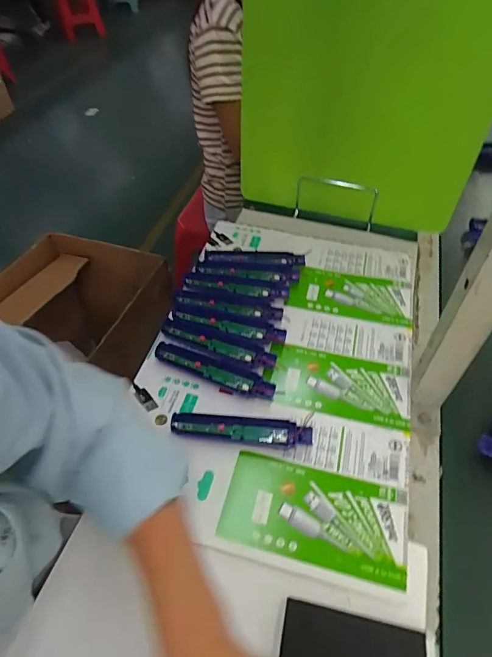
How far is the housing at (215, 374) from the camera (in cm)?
56.3
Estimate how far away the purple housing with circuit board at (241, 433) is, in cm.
51.3
